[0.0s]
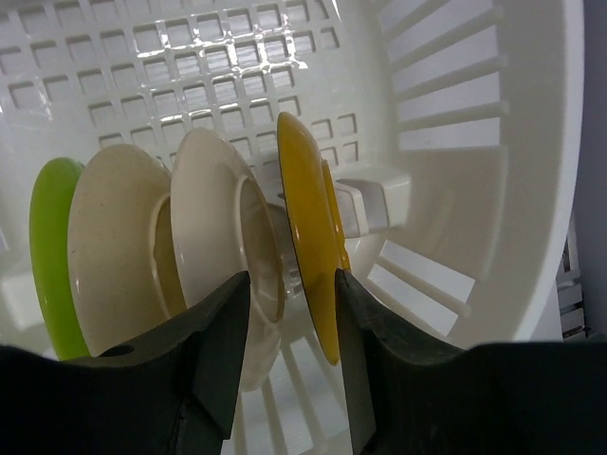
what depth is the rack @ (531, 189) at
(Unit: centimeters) From the viewpoint of this photo, the rack @ (531, 189) is 16.7 centimeters away.
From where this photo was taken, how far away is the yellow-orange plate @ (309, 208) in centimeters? The picture puts the yellow-orange plate @ (309, 208) at a depth of 16.2 centimeters.
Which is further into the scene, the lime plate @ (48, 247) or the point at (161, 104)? Seen from the camera, of the lime plate @ (48, 247) and the point at (161, 104) the further one is the point at (161, 104).
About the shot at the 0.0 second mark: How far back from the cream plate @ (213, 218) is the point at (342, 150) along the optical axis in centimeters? The depth gap between the cream plate @ (213, 218) and the farther point at (342, 150) is 13.5 centimeters.
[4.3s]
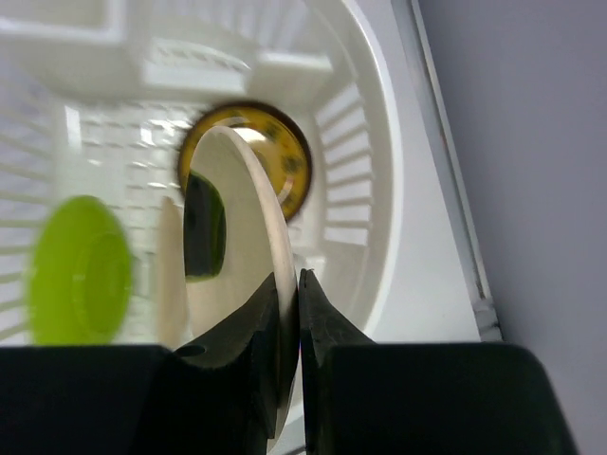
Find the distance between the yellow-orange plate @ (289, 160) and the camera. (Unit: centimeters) The yellow-orange plate @ (289, 160) is at a depth of 41.6 centimeters.
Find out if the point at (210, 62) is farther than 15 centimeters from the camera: yep
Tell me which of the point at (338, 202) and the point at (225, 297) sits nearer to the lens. Between the point at (338, 202) and the point at (225, 297), the lens is nearest to the point at (225, 297).
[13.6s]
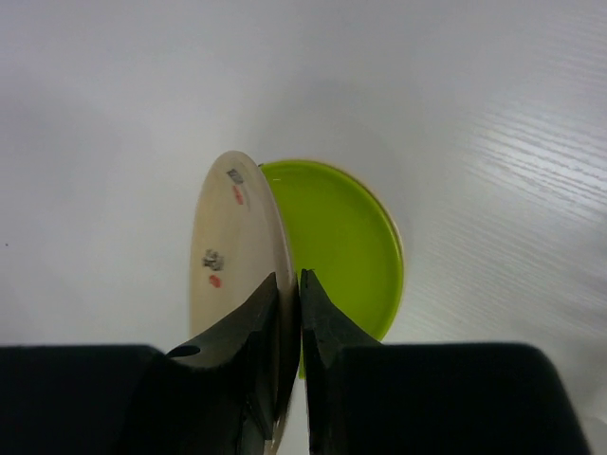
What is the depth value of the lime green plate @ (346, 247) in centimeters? Measured from the camera, the lime green plate @ (346, 247) is 25.2 centimeters away.
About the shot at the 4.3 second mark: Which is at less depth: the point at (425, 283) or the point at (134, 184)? For the point at (425, 283) versus the point at (134, 184), closer to the camera is the point at (134, 184).
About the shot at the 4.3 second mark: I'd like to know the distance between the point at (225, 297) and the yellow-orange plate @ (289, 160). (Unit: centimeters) The estimated distance from the yellow-orange plate @ (289, 160) to the point at (225, 297) is 23.5 centimeters.
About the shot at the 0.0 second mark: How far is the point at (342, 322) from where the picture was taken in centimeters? In camera coordinates, the point at (342, 322) has a depth of 11.6 centimeters.
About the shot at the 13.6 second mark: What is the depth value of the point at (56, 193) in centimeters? The point at (56, 193) sits 34.7 centimeters from the camera.
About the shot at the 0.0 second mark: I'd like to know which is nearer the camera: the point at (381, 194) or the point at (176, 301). Comparing the point at (381, 194) and the point at (176, 301), the smaller distance from the camera belongs to the point at (176, 301).
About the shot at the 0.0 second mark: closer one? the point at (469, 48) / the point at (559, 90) Between the point at (469, 48) and the point at (559, 90), the one that comes first in depth is the point at (559, 90).
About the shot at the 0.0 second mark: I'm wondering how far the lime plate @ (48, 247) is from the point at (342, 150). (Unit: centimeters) The lime plate @ (48, 247) lies at a distance from the point at (342, 150) of about 20.3 centimeters.
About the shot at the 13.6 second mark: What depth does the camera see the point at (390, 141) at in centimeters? The z-distance from the camera to the point at (390, 141) is 25.3 centimeters.
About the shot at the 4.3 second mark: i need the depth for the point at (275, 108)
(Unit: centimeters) The picture puts the point at (275, 108) at a depth of 40.6 centimeters.
